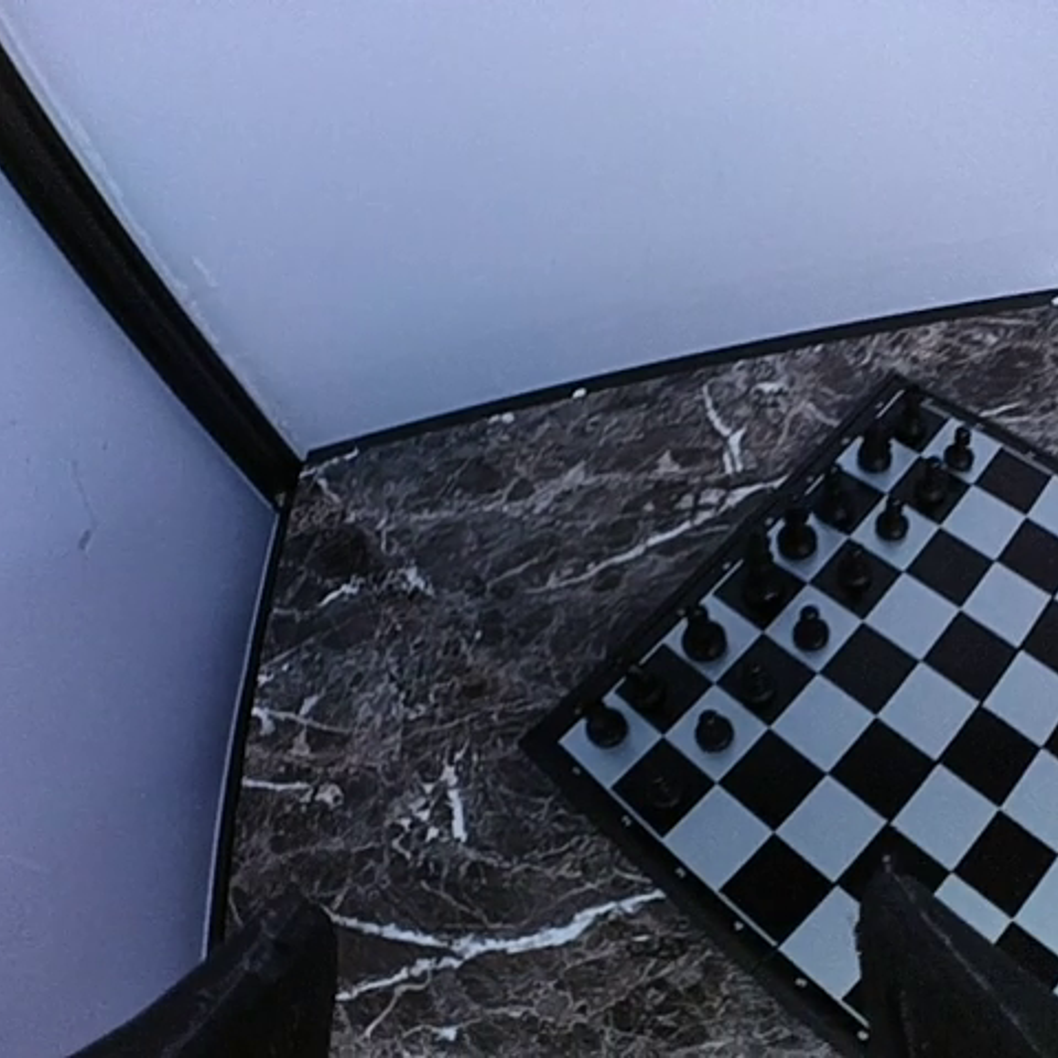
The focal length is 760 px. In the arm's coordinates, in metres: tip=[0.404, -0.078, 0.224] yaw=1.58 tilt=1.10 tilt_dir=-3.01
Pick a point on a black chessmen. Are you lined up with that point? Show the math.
Black chessmen: at (704, 638)
Going straight down, the gripper lands at: (721, 996)
Gap right in the picture ≈ 0.005 m (measured parallel to the ground, though from here the point appears left of the landing spot)
Gap up in the picture ≈ 0.150 m
Picture right, in the arm's axes = (cos(yaw), sin(yaw)) = (cos(1.58), sin(1.58)) = (-0.009, 1.000)
Picture up, in the arm's axes = (-sin(yaw), cos(yaw)) = (-1.000, -0.009)
Move = gap right × picture right + gap up × picture up = 0.005 × (-0.009, 1.000) + 0.150 × (-1.000, -0.009) = (-0.150, 0.004) m
Target = tip + move = (0.404, -0.078) + (-0.150, 0.004) = (0.254, -0.074) m
Distance to move = √((-0.150)² + 0.004²) = 0.150 m
Lined up (within 0.02 m)? 0.150 ≥ 0.02, so no
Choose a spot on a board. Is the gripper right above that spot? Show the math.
Board: at (1043, 710)
Going straight down, the gripper lands at: (721, 996)
Gap right in the picture ≈ 0.144 m
Gap up in the picture ≈ 0.091 m
Picture right, in the arm's axes = (cos(yaw), sin(yaw)) = (cos(1.58), sin(1.58)) = (-0.009, 1.000)
Picture up, in the arm's axes = (-sin(yaw), cos(yaw)) = (-1.000, -0.009)
Move = gap right × picture right + gap up × picture up = 0.144 × (-0.009, 1.000) + 0.091 × (-1.000, -0.009) = (-0.092, 0.143) m
Target = tip + move = (0.404, -0.078) + (-0.092, 0.143) = (0.312, 0.065) m
Distance to move = √((-0.092)² + 0.143²) = 0.170 m
Lined up (within 0.02 m)? 0.170 ≥ 0.02, so no
